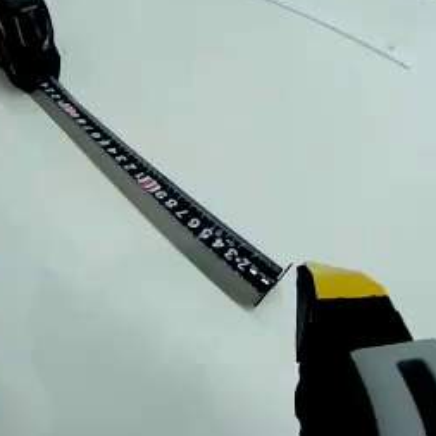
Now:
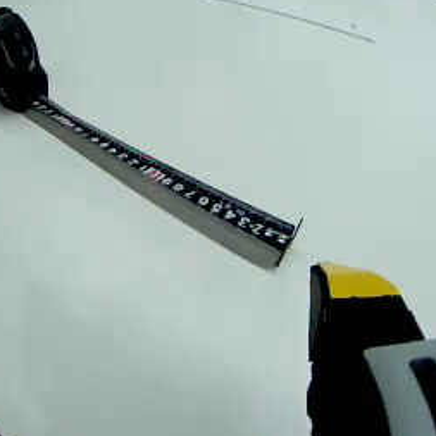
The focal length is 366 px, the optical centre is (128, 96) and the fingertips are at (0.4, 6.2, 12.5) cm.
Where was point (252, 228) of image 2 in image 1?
[238, 262]
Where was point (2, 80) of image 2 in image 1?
[13, 57]
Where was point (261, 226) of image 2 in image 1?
[247, 262]
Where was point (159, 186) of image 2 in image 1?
[151, 199]
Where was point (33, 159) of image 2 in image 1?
[33, 145]
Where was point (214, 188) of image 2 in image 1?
[207, 211]
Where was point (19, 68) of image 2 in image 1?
[32, 46]
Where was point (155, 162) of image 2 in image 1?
[153, 171]
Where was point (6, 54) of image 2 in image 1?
[18, 31]
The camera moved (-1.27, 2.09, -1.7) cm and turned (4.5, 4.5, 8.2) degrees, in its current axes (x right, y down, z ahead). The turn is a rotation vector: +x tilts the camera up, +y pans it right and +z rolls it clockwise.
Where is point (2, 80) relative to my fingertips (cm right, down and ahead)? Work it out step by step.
Match in image 1: (13, 57)
Lens distortion: small
Corrected for the turn = (13, 57) rotated by (-4.5, -4.5, -8.2) degrees = (-21, 104)
Shift in y = 104 − 80 = 24 px
Pixels from centre = 104 − 96 = 8 px
Depth = (focal length × move down − pixels from centre × move ahead) / shift = (366 × 2.09 − 8 × (-1.7)) / 24 = (764.94 − (-13.6)) / 24 = 778.54 / 24 = 32.4 cm
Right of the camera ≈ -11.6 cm
Down from the camera ≈ -1.6 cm
Offset = (right, down, depth) − fingertips = (-11.6, -1.6, 32.4) − (0.4, 6.2, 12.5) = (-12.0, -7.8, 19.9) cm
Would closing now pinch that exact spot? no
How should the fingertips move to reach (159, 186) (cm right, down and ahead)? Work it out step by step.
Match in image 1: (151, 199)
Lens distortion: small
Corrected for the turn = (151, 199) rotated by (-4.5, -4.5, -8.2) degrees = (139, 228)
Shift in y = 228 − 186 = 42 px
Pixels from centre = 228 − 96 = 132 px
Depth = (focal length × move down − pixels from centre × move ahead) / shift = (366 × 2.09 − 132 × (-1.7)) / 42 = (764.94 − (-224.4)) / 42 = 989.34 / 42 = 23.6 cm
Right of the camera ≈ 2.1 cm
Down from the camera ≈ 5.9 cm
Offset = (right, down, depth) − fingertips = (2.1, 5.9, 23.6) − (0.4, 6.2, 12.5) = (1.7, -0.3, 11.1) cm
Would closing now pinch that exact spot? no
